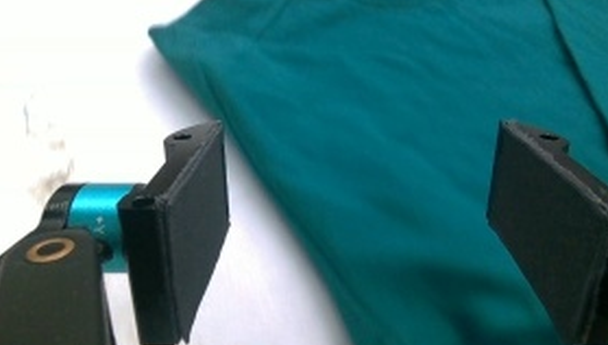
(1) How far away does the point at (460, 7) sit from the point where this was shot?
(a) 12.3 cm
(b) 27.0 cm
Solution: b
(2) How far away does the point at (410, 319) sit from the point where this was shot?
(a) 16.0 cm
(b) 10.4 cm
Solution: a
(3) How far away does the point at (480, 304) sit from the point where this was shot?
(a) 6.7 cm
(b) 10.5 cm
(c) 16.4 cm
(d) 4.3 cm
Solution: c
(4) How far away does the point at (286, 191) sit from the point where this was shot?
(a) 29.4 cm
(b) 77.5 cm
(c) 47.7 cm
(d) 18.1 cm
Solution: d
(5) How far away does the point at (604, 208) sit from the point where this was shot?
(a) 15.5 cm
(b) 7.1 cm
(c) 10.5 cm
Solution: b
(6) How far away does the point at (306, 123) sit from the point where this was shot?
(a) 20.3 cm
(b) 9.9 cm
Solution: a
